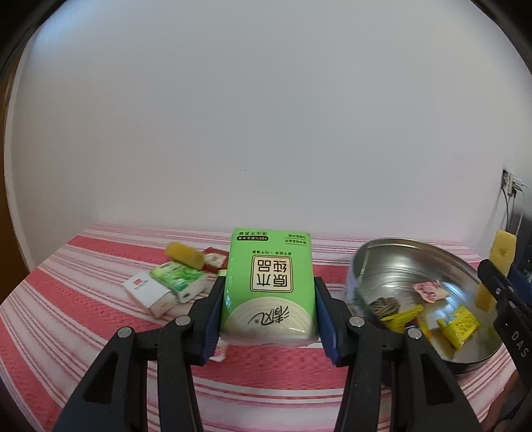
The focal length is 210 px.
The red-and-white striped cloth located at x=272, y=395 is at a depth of 0.14 m.
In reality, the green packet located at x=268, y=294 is 0.05 m wide.
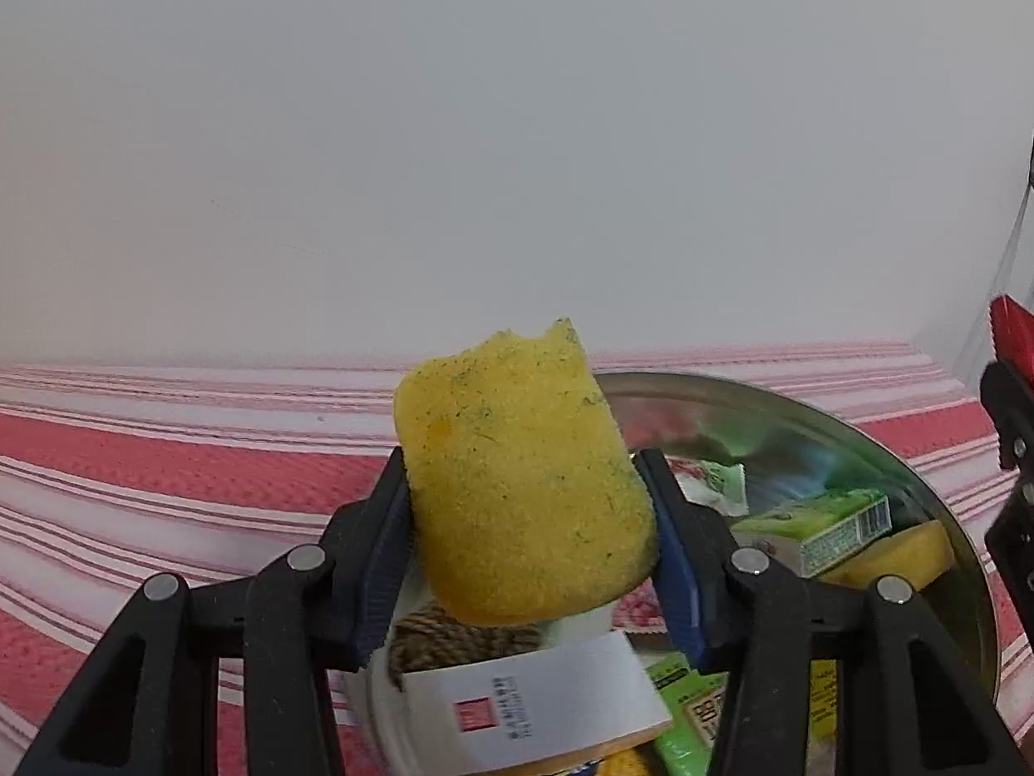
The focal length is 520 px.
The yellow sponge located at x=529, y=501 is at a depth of 0.10 m.
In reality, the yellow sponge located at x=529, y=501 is 0.05 m wide.
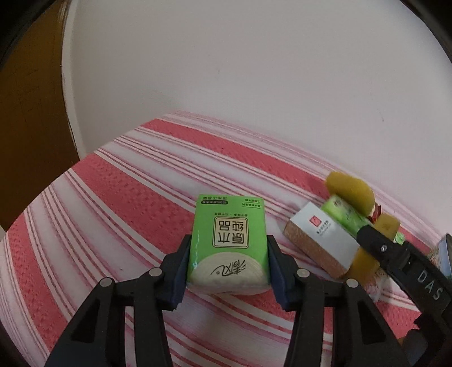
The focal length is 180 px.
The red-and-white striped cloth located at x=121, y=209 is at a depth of 0.18 m.
